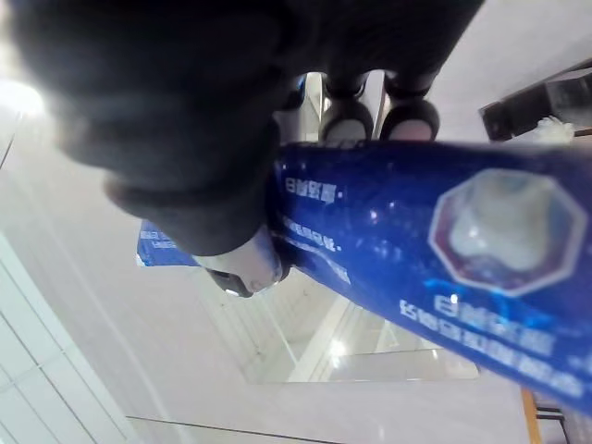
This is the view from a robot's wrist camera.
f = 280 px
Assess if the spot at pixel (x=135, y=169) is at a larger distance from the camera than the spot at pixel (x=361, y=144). No.
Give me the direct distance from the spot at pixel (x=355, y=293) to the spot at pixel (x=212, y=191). Roughly 51 mm.
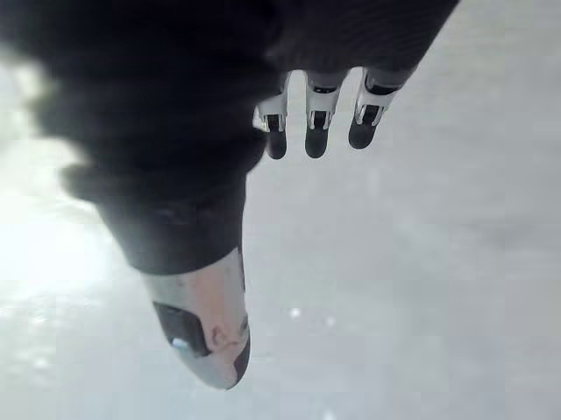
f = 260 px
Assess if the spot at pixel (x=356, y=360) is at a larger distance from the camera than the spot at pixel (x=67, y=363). No.
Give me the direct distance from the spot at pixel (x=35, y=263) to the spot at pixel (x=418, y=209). Roughly 491 mm.
